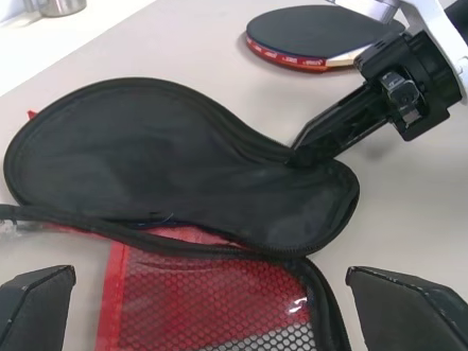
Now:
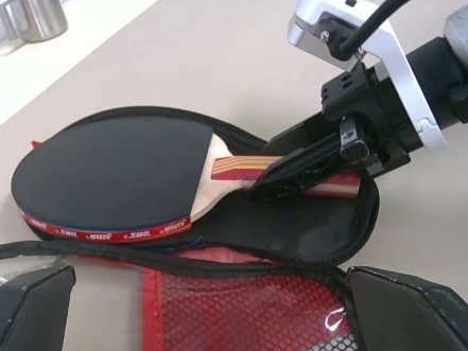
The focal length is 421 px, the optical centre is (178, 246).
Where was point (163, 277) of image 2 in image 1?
[131, 251]
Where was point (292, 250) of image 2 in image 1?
[263, 235]
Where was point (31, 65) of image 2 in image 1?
[41, 38]
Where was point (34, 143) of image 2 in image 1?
[30, 113]
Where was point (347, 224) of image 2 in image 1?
[323, 214]
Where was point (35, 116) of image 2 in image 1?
[36, 87]
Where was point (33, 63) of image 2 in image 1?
[44, 36]
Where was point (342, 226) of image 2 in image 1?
[317, 216]
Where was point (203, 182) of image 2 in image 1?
moved
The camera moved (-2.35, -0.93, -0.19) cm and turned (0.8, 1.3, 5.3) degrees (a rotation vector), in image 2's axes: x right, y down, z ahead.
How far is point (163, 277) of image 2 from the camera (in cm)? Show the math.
In image 1: (131, 251)
Lens distortion: small
Corrected for the turn = (131, 251) rotated by (-0.8, -1.3, -5.3) degrees = (122, 262)
Parallax in x = 122 − 163 = -41 px
Pixels from centre = 122 − 178 = -56 px
Depth = (focal length × move right − pixels from centre × move ahead) ÷ parallax = (421 × (-2.35) − (-56) × (-0.19)) ÷ (-41) = (-989.35 − 10.64) ÷ (-41) = -999.99 ÷ (-41) = 24.4 cm
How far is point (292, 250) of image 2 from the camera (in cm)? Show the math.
In image 1: (263, 235)
Lens distortion: small
Corrected for the turn = (263, 235) rotated by (-0.8, -1.3, -5.3) degrees = (252, 234)
Parallax in x = 252 − 292 = -40 px
Pixels from centre = 252 − 178 = 74 px
Depth = (focal length × move right − pixels from centre × move ahead) ÷ parallax = (421 × (-2.35) − 74 × (-0.19)) ÷ (-40) = (-989.35 − (-14.06)) ÷ (-40) = -975.29 ÷ (-40) = 24.4 cm
